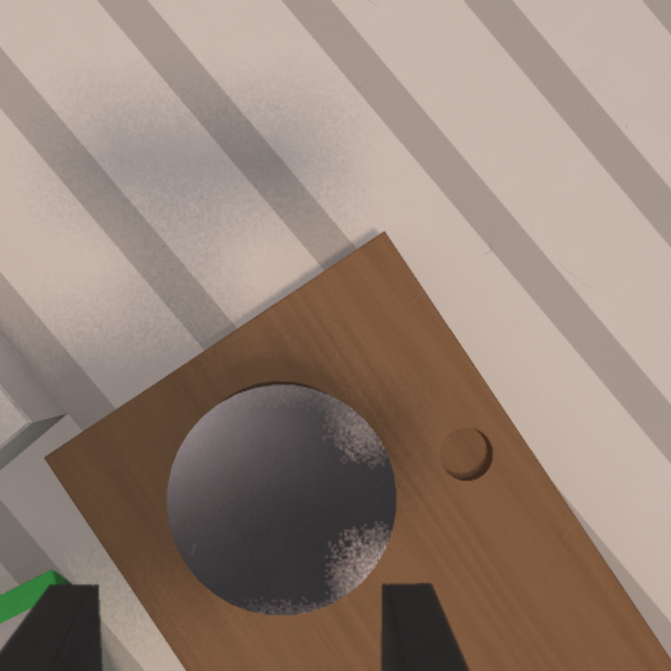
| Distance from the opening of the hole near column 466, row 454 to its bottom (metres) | 0.008 |
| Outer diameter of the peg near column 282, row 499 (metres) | 0.054 |
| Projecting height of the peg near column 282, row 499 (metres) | 0.048 |
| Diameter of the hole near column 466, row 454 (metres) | 0.015 |
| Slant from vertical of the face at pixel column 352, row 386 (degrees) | 90 |
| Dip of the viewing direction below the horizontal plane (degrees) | 86 |
